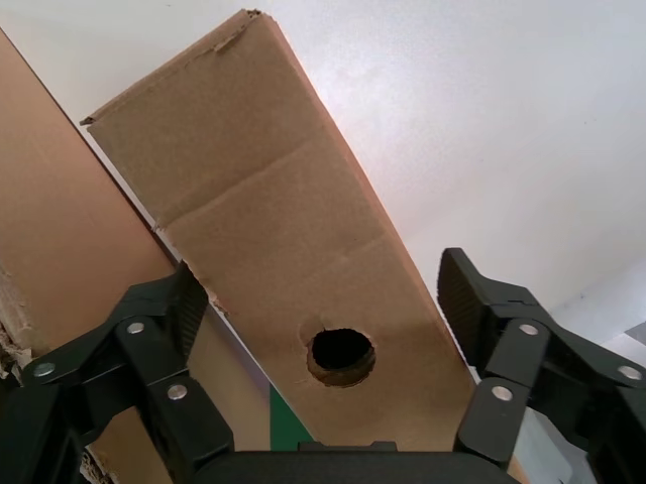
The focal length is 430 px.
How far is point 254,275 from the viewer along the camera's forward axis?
12.4 centimetres

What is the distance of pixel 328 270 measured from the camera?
124mm

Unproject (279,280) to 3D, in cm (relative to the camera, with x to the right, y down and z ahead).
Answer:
(-1.3, 1.1, 12.5)

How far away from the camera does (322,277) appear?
125 mm

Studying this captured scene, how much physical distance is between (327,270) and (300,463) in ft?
0.197

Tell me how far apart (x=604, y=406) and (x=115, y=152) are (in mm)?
130

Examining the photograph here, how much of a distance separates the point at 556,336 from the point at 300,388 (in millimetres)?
74

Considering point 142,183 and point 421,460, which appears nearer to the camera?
point 421,460

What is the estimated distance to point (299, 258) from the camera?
12.3 centimetres

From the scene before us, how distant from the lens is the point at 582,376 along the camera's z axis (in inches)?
4.23

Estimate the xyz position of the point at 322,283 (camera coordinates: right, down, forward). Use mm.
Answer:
(0, 12, 126)

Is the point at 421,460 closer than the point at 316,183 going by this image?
Yes

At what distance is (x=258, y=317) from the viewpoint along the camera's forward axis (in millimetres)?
129

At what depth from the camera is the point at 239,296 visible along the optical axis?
0.415ft

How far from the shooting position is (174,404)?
8.3 cm

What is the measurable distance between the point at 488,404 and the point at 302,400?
68 mm

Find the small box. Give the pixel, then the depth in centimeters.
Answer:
(275, 232), 11.9 centimeters
